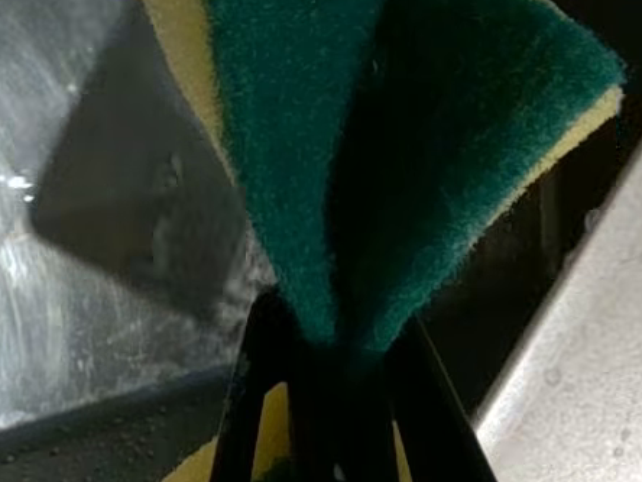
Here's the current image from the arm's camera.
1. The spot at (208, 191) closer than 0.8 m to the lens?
yes
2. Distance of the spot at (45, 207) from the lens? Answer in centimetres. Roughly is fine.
roughly 49 cm
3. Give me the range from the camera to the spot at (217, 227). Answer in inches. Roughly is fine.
roughly 22 in
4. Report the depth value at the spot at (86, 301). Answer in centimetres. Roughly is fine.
roughly 51 cm
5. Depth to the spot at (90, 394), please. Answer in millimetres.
roughly 510 mm
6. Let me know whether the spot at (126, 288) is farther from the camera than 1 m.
no
